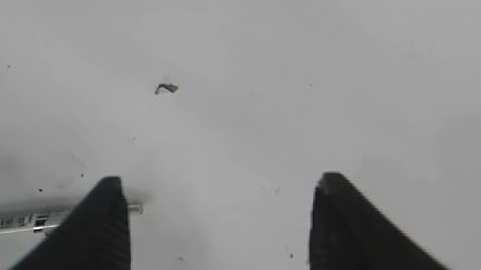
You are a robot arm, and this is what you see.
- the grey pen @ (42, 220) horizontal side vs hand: Left.
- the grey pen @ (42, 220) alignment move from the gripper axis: Left: 98 mm, down: 143 mm.
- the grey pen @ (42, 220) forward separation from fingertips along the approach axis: 170 mm.
